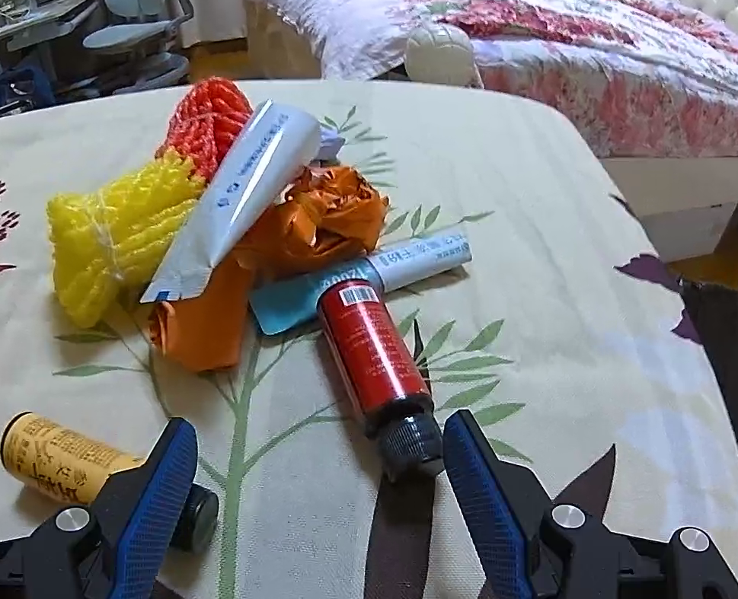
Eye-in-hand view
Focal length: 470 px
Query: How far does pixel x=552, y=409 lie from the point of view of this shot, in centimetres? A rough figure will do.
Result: That's 16 cm.
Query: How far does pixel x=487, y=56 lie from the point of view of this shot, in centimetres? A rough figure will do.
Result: That's 58 cm.
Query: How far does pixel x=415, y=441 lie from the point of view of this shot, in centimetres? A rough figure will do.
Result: That's 13 cm.
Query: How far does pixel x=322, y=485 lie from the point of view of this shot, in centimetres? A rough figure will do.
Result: That's 13 cm.
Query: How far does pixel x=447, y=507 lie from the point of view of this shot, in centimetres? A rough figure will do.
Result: That's 13 cm.
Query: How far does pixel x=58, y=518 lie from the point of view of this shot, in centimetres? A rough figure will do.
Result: That's 6 cm.
